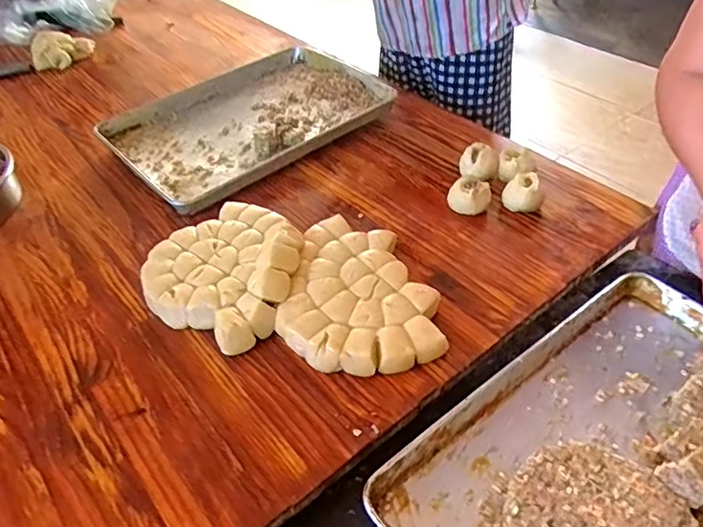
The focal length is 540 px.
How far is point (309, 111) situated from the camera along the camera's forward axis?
1340 millimetres

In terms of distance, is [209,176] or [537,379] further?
[209,176]

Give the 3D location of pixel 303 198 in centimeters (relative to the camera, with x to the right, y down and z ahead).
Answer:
(-9.9, -13.3, 112.1)

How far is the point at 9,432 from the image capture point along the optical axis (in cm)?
74.0

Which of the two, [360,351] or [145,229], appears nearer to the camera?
[360,351]

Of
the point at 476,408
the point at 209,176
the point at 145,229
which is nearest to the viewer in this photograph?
the point at 476,408

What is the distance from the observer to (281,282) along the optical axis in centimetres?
84.5

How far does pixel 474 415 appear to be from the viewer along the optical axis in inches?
29.44

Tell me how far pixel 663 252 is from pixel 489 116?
63.5 cm

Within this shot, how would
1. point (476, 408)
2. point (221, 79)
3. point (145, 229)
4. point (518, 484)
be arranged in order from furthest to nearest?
point (221, 79), point (145, 229), point (476, 408), point (518, 484)

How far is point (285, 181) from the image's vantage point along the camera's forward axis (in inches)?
45.05

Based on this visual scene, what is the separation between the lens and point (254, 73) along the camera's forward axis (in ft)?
4.816

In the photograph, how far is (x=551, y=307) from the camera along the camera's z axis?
2.906 feet

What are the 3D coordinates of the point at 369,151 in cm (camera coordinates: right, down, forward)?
(4.0, -25.1, 121.9)

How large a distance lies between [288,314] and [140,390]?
0.765 feet

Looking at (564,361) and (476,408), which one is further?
(564,361)

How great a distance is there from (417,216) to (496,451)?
0.468 meters

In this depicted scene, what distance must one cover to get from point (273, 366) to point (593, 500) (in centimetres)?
44.4

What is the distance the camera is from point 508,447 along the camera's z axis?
2.398 feet

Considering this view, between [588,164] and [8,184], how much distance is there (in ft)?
7.019

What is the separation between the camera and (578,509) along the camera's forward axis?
0.618 meters

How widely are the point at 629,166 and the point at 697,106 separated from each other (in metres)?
1.801

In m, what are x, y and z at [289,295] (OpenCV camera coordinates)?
(-0.095, 0.049, 0.833)
